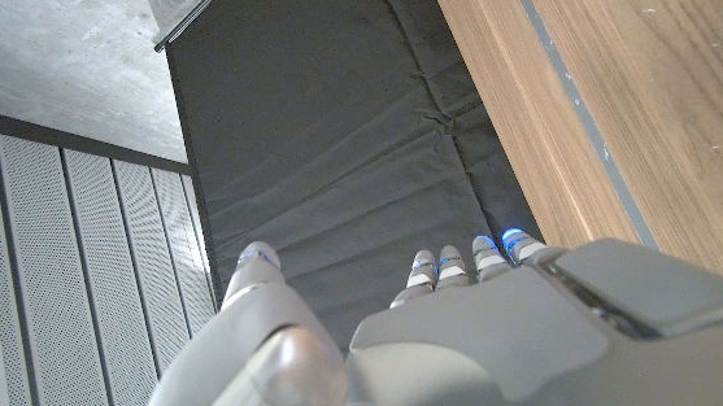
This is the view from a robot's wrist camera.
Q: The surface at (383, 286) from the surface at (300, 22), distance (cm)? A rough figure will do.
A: ~70 cm
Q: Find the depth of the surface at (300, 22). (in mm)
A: The camera is 836 mm from the surface at (300, 22).
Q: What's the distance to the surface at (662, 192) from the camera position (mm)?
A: Roughly 200 mm.
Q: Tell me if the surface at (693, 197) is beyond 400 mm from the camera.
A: No
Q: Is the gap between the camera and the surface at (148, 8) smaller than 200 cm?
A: Yes
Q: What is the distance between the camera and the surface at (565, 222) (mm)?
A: Close to 371 mm.
